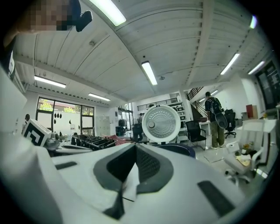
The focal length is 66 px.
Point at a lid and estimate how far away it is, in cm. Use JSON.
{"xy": [160, 123], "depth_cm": 44.8}
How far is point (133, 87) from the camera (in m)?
3.036
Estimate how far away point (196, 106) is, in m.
4.849
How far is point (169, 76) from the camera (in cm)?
237.8
